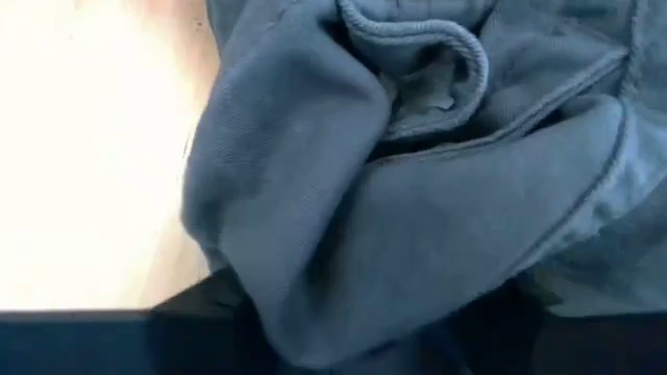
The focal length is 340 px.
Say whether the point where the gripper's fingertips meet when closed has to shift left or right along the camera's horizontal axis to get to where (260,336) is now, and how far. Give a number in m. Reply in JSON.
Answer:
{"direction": "left", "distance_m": 0.027}

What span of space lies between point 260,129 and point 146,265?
7.4cm

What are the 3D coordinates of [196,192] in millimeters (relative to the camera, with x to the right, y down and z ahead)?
(-32, 1, 78)

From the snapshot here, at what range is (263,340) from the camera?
7.7 cm

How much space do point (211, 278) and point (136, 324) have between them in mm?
32

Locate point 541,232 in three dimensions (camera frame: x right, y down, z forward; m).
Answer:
(0.042, 0.009, 0.068)

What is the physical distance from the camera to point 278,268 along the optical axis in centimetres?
6.9

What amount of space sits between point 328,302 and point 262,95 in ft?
0.155

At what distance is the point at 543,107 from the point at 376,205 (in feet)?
0.145

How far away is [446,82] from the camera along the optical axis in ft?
0.260

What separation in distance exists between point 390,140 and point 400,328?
41 mm

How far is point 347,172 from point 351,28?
0.031 metres

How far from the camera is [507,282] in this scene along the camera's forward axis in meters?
0.069

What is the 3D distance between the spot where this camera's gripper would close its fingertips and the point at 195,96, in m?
0.082

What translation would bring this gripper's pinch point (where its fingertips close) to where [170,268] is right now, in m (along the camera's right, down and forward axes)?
(-0.068, 0.010, 0.008)

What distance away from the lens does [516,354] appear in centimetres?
6.7

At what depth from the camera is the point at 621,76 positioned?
0.253 ft

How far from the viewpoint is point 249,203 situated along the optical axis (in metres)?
0.077

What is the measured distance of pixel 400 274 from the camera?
0.071 metres

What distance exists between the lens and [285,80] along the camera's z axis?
7.3 centimetres

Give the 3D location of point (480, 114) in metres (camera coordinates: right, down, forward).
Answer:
(0.035, -0.017, 0.079)
